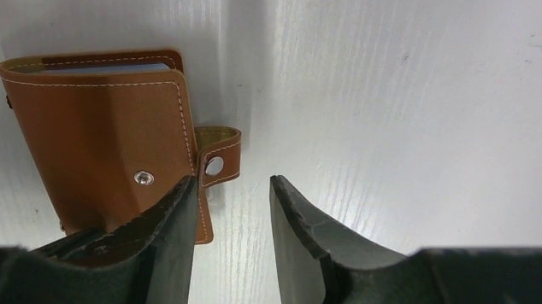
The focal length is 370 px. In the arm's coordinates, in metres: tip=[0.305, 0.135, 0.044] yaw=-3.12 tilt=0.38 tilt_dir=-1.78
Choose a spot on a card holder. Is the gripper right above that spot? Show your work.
Card holder: pixel (98, 102)
Going straight down, the gripper lands at: (229, 156)
Offset right in the picture: about -0.050 m
Offset up in the picture: about 0.032 m
Picture right, in the arm's axes = (cos(yaw), sin(yaw)) = (cos(-3.12), sin(-3.12)) = (-1.000, -0.022)
Picture up, in the arm's axes = (-sin(yaw), cos(yaw)) = (0.022, -1.000)
Move = offset right * picture right + offset up * picture up = -0.050 * (-1.000, -0.022) + 0.032 * (0.022, -1.000) = (0.051, -0.031) m
Goal = tip + move = (0.305, 0.135) + (0.051, -0.031) = (0.356, 0.104) m
Length of the move = sqrt(0.051^2 + (-0.031)^2) = 0.060 m
Lined up (within 0.02 m)? 0.060 >= 0.02, so no
